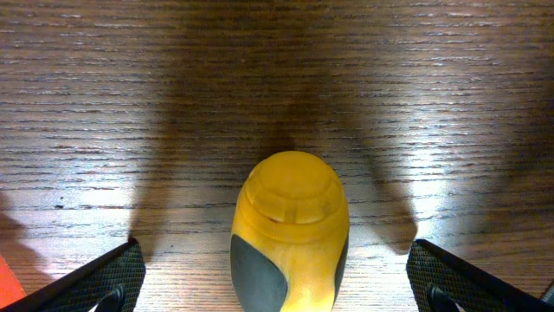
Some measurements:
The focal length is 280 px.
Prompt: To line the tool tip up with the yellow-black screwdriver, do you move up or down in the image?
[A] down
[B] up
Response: B

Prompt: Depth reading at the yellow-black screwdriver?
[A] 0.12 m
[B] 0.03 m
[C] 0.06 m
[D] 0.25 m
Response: C

